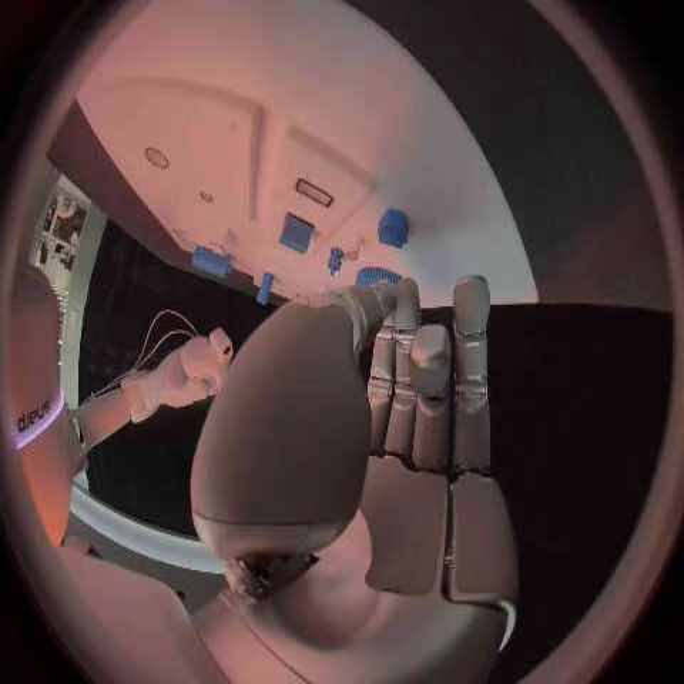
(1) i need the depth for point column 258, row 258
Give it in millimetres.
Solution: 236 millimetres
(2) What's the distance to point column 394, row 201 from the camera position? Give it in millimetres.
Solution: 106 millimetres
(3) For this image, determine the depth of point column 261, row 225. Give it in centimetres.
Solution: 16.1 centimetres
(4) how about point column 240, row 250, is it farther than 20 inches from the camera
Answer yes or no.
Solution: no
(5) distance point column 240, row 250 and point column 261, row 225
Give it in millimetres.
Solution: 87 millimetres
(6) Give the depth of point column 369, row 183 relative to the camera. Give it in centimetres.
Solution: 9.5 centimetres
